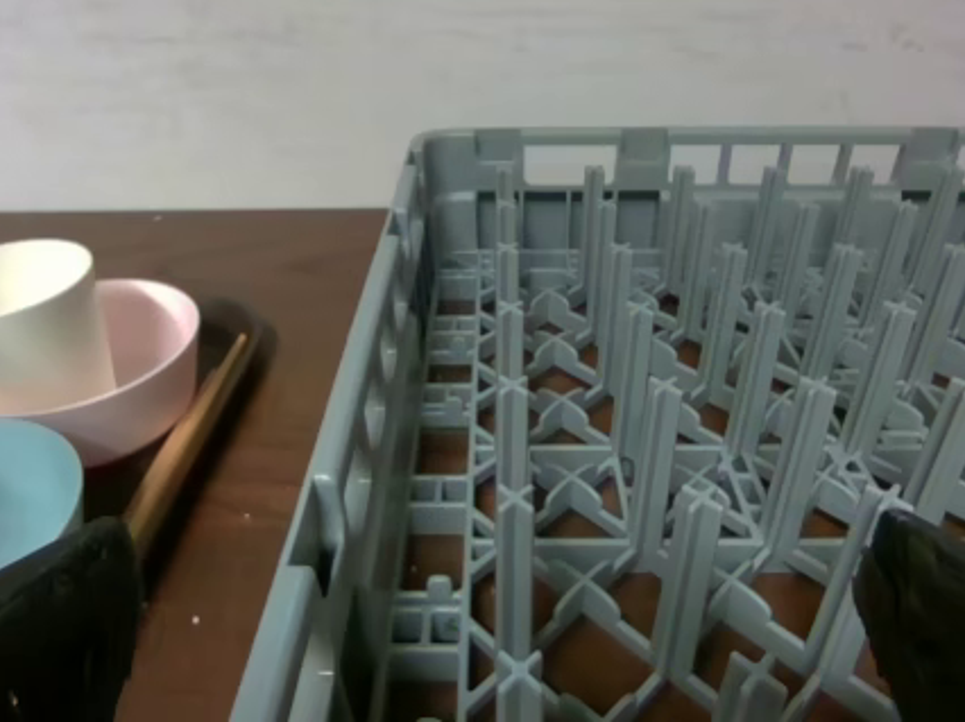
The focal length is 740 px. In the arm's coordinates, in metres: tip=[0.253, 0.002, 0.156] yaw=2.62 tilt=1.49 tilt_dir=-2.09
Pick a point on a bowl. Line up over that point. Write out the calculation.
Bowl: pixel (114, 424)
Spot straight below the gripper: below the image
Gap right in the image ≈ -0.173 m
Gap up in the image ≈ 0.194 m
Image right, in the arm's axes = (cos(yaw), sin(yaw)) = (cos(2.62), sin(2.62)) = (-0.867, 0.498)
Image up, in the arm's axes = (-sin(yaw), cos(yaw)) = (-0.498, -0.867)
Move = gap right * image right + gap up * image up = -0.173 * (-0.867, 0.498) + 0.194 * (-0.498, -0.867) = (0.053, -0.254) m
Goal = tip + move = (0.253, 0.002) + (0.053, -0.254) = (0.306, -0.252) m
Length of the move = sqrt(0.053^2 + (-0.254)^2) = 0.259 m
Lined up before the move (within 0.02 m)? 0.259 >= 0.02, so no
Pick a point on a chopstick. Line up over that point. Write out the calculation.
Chopstick: pixel (184, 442)
Spot straight below the gripper: below the image
Gap right in the image ≈ -0.146 m
Gap up in the image ≈ 0.198 m
Image right, in the arm's axes = (cos(yaw), sin(yaw)) = (cos(2.62), sin(2.62)) = (-0.867, 0.498)
Image up, in the arm's axes = (-sin(yaw), cos(yaw)) = (-0.498, -0.867)
Move = gap right * image right + gap up * image up = -0.146 * (-0.867, 0.498) + 0.198 * (-0.498, -0.867) = (0.028, -0.244) m
Goal = tip + move = (0.253, 0.002) + (0.028, -0.244) = (0.281, -0.242) m
Length of the move = sqrt(0.028^2 + (-0.244)^2) = 0.246 m
Lined up before the move (within 0.02 m)? 0.246 >= 0.02, so no
